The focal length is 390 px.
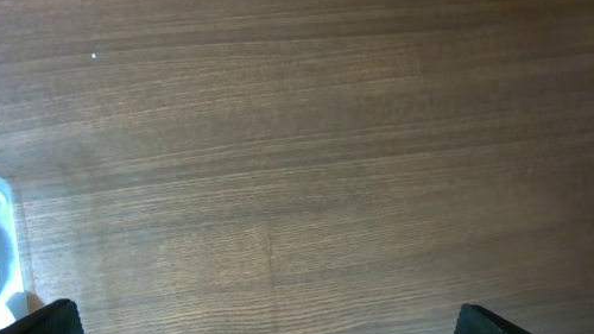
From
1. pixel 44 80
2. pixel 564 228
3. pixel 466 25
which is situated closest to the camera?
pixel 44 80

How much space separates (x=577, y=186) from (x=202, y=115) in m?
0.351

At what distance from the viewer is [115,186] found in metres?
0.326

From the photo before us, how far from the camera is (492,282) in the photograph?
1.128ft

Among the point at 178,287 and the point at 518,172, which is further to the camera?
the point at 518,172

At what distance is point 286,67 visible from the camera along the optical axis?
1.204 feet

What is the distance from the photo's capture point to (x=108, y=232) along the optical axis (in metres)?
0.317

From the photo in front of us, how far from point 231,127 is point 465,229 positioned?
0.228 m

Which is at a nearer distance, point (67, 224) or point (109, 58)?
point (67, 224)

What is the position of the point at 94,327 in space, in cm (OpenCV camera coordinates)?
(-16.7, 13.2, 30.0)

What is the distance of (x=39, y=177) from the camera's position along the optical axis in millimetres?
320

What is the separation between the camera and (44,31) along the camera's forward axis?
349mm

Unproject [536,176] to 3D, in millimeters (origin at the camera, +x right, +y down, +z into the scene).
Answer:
(219, 9, 370)

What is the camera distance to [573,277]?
35.3cm

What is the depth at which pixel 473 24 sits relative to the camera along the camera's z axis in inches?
15.65

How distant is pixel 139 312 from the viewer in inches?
12.06

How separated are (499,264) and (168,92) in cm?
33.4

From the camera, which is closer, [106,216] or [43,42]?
[106,216]

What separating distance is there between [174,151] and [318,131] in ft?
0.434

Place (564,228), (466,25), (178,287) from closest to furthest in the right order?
(178,287) → (564,228) → (466,25)

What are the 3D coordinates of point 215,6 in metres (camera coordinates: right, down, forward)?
(-0.079, -0.155, 0.373)

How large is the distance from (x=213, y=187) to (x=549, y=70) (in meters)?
0.343

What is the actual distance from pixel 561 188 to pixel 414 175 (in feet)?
0.452
